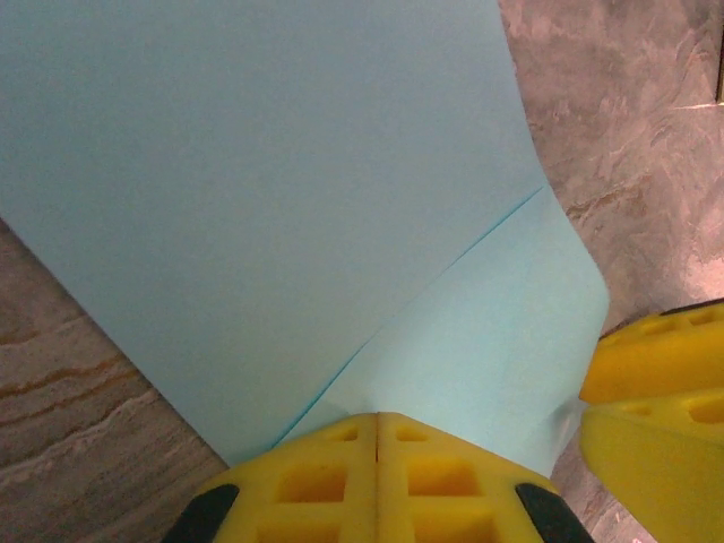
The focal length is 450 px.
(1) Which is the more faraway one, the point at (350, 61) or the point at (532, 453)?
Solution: the point at (532, 453)
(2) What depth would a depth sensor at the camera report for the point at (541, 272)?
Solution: about 4.9 inches
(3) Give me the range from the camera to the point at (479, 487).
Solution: about 2.5 inches
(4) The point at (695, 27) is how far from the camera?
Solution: about 6.1 inches
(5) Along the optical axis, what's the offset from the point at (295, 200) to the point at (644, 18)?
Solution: about 2.3 inches
